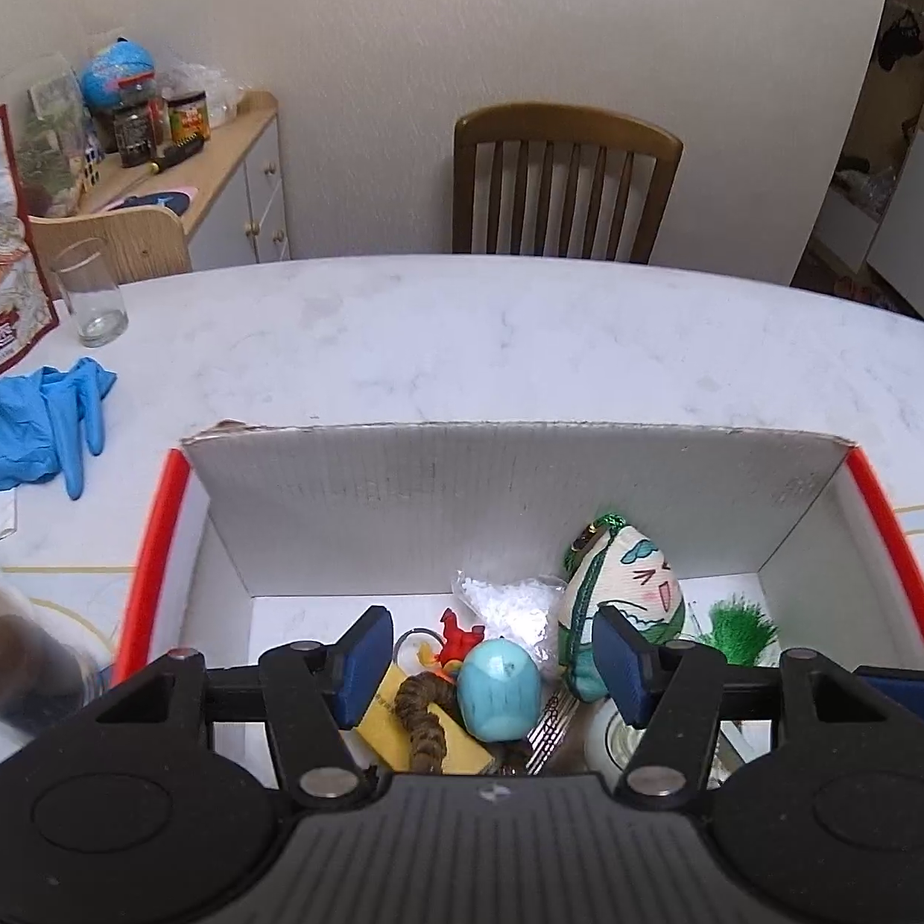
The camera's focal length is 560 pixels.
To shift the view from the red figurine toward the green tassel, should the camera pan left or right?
right
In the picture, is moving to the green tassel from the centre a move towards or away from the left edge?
away from
